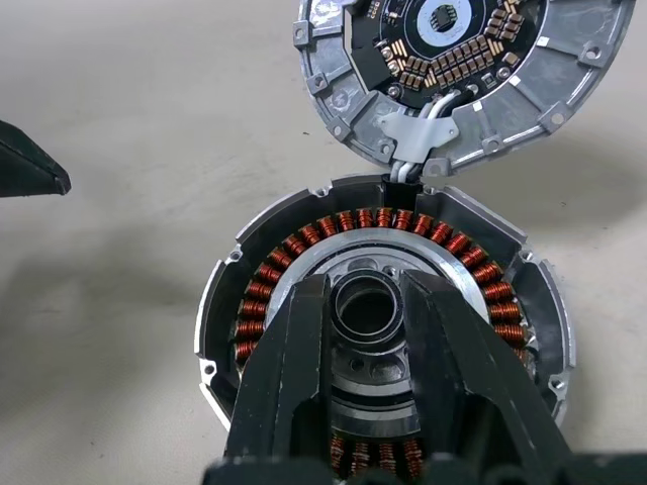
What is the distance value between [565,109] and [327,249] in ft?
0.228

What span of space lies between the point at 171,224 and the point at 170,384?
6.6 cm

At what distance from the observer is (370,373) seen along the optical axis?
0.096 meters

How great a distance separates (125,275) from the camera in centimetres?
15.4

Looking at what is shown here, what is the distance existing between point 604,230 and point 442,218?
70 mm

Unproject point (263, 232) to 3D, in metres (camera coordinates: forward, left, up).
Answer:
(0.112, 0.016, 0.003)

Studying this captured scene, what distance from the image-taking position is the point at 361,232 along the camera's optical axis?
109mm

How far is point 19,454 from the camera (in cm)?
12.1

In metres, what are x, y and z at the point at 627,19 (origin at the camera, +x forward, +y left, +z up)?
(0.094, -0.073, 0.053)

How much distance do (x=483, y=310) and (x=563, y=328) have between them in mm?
21

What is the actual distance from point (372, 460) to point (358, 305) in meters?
0.037

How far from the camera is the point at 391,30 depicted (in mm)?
111

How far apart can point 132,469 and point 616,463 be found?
120mm

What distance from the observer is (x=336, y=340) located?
0.099 m

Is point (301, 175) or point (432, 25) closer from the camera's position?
point (432, 25)

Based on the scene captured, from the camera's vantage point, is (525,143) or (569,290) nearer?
(525,143)

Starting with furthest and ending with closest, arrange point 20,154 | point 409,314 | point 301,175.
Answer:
point 301,175 → point 20,154 → point 409,314

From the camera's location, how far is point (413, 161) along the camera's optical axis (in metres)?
0.112

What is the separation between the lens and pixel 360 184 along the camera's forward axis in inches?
4.48

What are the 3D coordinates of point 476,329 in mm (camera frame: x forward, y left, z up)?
(73, -29, -16)

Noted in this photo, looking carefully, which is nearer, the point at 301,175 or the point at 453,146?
the point at 453,146

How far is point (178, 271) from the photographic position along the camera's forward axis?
15.2cm

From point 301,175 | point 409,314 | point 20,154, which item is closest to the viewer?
point 409,314
